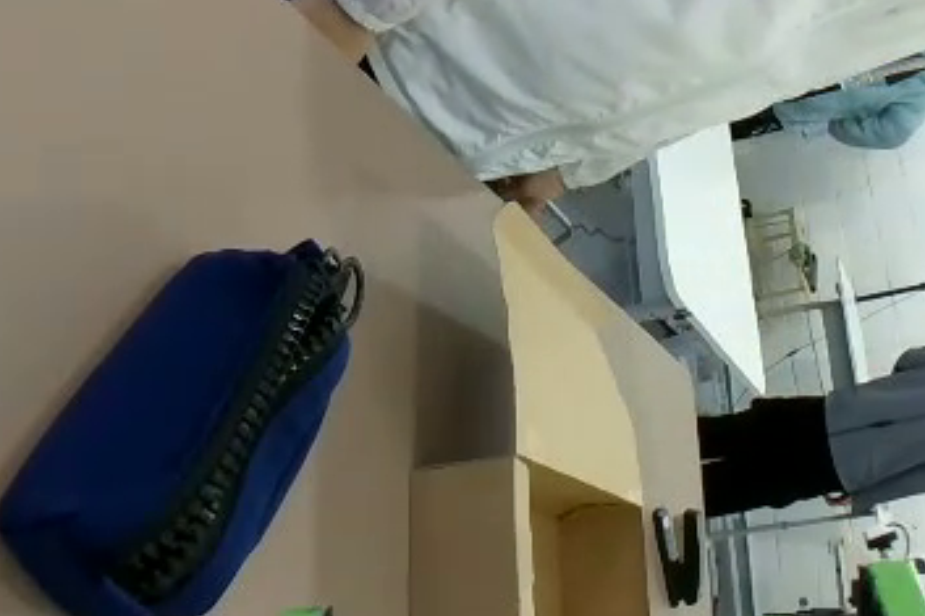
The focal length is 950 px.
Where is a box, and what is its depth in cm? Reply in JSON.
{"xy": [467, 598], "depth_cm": 60.4}
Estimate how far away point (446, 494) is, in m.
0.635
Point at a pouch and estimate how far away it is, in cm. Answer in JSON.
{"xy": [176, 441], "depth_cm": 35.7}
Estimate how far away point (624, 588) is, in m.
0.810
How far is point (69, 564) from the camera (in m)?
0.330
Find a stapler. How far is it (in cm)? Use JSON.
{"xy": [674, 554], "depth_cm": 111.2}
